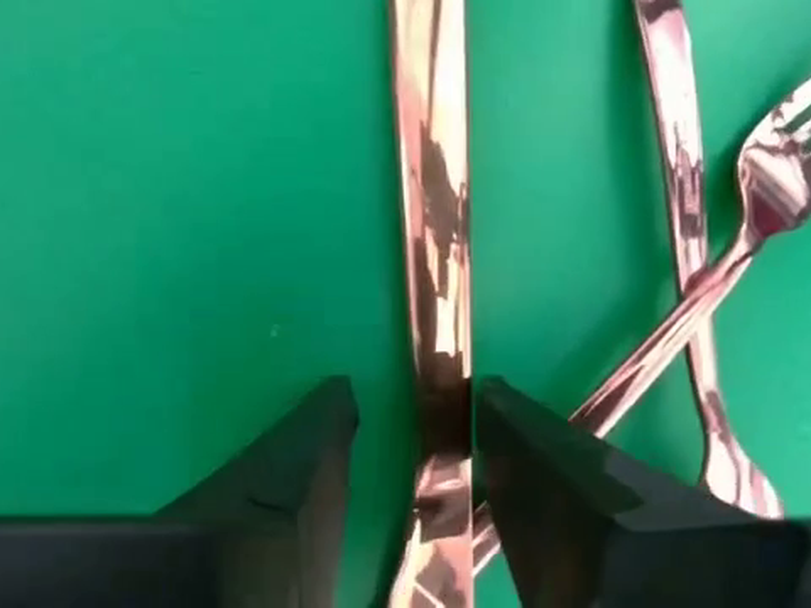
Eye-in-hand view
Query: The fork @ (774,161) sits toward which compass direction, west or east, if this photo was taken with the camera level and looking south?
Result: West.
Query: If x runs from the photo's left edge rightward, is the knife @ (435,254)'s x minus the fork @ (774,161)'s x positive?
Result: No.
